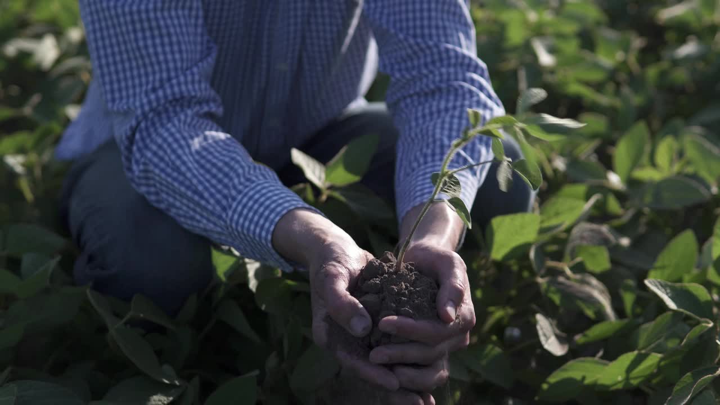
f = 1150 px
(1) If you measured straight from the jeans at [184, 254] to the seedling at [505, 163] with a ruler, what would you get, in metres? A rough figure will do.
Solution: 0.47 metres
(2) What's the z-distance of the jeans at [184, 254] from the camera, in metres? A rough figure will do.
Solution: 1.33 metres
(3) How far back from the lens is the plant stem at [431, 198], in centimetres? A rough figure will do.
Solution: 105 centimetres
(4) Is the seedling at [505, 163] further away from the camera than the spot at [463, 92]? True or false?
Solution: false
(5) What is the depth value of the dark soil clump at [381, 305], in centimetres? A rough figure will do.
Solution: 106 centimetres
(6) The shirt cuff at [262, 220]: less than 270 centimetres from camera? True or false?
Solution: true
